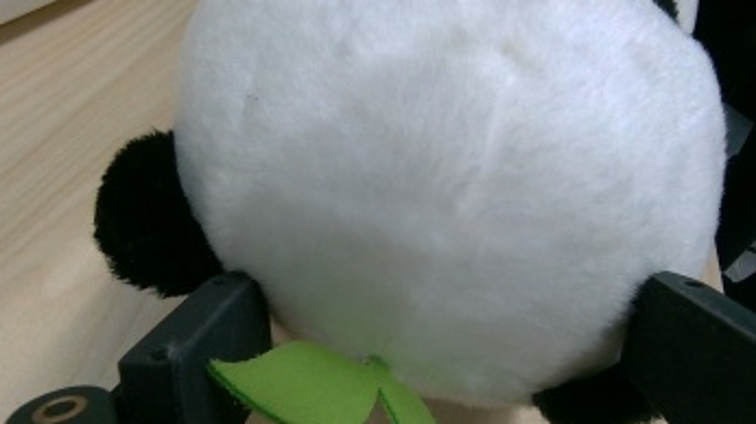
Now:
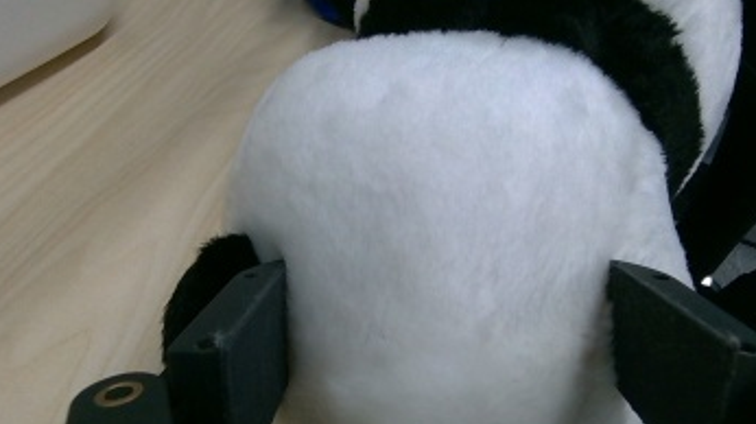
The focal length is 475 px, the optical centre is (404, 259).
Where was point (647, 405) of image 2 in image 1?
on the gripper
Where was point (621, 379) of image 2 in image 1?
on the gripper
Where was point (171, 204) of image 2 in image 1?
hidden
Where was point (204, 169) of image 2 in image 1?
hidden
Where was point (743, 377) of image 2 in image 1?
on the gripper
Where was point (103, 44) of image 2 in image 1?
out of view
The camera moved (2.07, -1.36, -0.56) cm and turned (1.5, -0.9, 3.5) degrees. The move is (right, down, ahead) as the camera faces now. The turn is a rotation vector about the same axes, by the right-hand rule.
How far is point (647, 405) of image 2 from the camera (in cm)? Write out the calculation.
Match in image 1: it moves with the camera, so can't triangulate
Estimated depth ~ 7.8 cm
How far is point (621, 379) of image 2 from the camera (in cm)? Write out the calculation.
Match in image 1: it moves with the camera, so can't triangulate
Estimated depth ~ 8.6 cm
